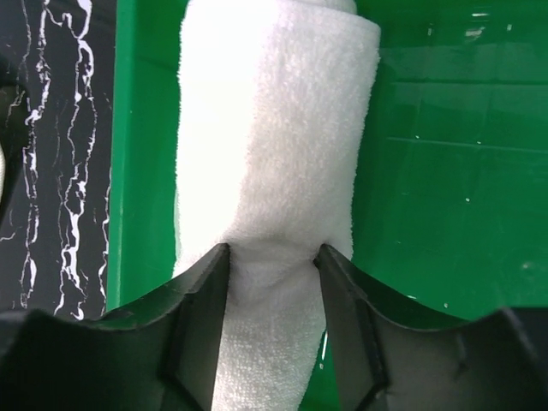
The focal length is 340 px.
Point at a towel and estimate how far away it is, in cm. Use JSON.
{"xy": [276, 73], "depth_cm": 11.9}
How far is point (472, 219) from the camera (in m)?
0.150
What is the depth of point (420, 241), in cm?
16.0
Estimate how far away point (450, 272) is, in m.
0.155
